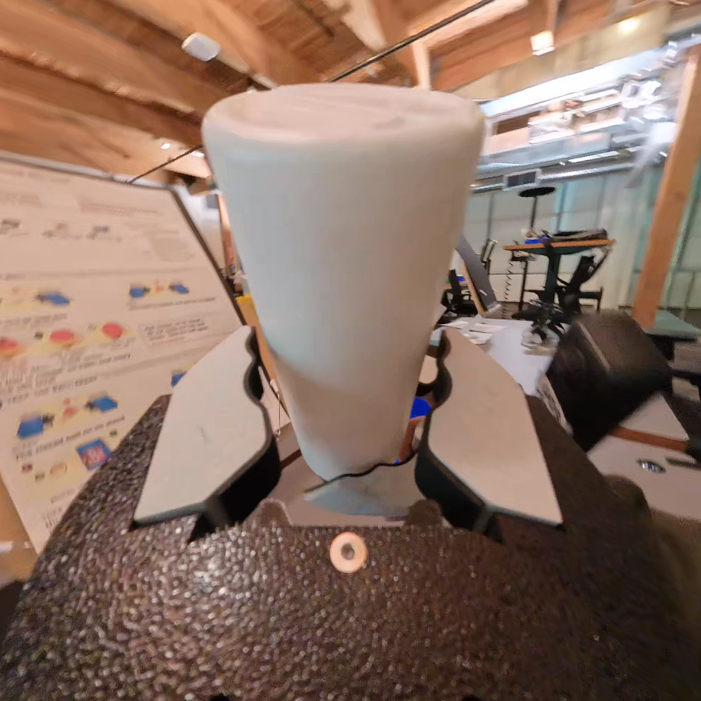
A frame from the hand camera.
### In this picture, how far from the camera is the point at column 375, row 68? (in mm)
3670mm

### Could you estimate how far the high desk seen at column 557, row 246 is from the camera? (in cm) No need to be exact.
240cm

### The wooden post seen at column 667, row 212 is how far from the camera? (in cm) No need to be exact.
276cm

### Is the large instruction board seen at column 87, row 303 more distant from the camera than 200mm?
yes

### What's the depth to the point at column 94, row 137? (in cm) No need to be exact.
484cm

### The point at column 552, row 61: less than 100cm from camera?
no

